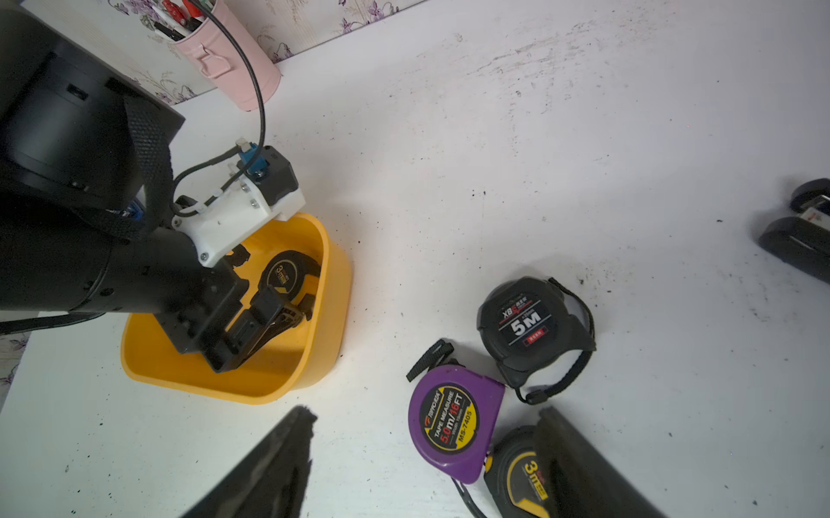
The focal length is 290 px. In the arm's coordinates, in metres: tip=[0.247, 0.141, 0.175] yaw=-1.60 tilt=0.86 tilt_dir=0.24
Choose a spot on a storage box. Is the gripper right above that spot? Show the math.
Storage box: pixel (333, 314)
Spot straight below the gripper: (475, 395)
Gap right in the image ≈ -0.127 m
Gap up in the image ≈ 0.063 m
Image right, in the arm's axes = (cos(yaw), sin(yaw)) = (cos(-1.60), sin(-1.60)) = (-0.029, -1.000)
Image up, in the arm's axes = (-sin(yaw), cos(yaw)) = (1.000, -0.029)
Move = gap right * image right + gap up * image up = -0.127 * (-0.029, -1.000) + 0.063 * (1.000, -0.029) = (0.067, 0.125) m
Goal = tip + move = (0.247, 0.141) + (0.067, 0.125) = (0.314, 0.266) m
Length of the move = sqrt(0.067^2 + 0.125^2) = 0.142 m
Lined up (within 0.02 m)? 0.142 >= 0.02, so no
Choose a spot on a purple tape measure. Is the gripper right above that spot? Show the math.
Purple tape measure: pixel (453, 421)
Spot straight below the gripper: (475, 395)
Gap right in the image ≈ -0.018 m
Gap up in the image ≈ -0.017 m
Image right, in the arm's axes = (cos(yaw), sin(yaw)) = (cos(-1.60), sin(-1.60)) = (-0.029, -1.000)
Image up, in the arm's axes = (-sin(yaw), cos(yaw)) = (1.000, -0.029)
Move = gap right * image right + gap up * image up = -0.018 * (-0.029, -1.000) + (-0.017) * (1.000, -0.029) = (-0.016, 0.018) m
Goal = tip + move = (0.247, 0.141) + (-0.016, 0.018) = (0.231, 0.159) m
Length of the move = sqrt((-0.016)^2 + 0.018^2) = 0.024 m
Lined up (within 0.02 m)? 0.024 >= 0.02, so no
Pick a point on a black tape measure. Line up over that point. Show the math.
Black tape measure: pixel (529, 328)
Spot straight below the gripper: (475, 395)
Gap right in the image ≈ 0.044 m
Gap up in the image ≈ 0.044 m
Image right, in the arm's axes = (cos(yaw), sin(yaw)) = (cos(-1.60), sin(-1.60)) = (-0.029, -1.000)
Image up, in the arm's axes = (-sin(yaw), cos(yaw)) = (1.000, -0.029)
Move = gap right * image right + gap up * image up = 0.044 * (-0.029, -1.000) + 0.044 * (1.000, -0.029) = (0.043, -0.045) m
Goal = tip + move = (0.247, 0.141) + (0.043, -0.045) = (0.290, 0.096) m
Length of the move = sqrt(0.043^2 + (-0.045)^2) = 0.062 m
Already lined up (within 0.02 m)? 0.062 >= 0.02, so no
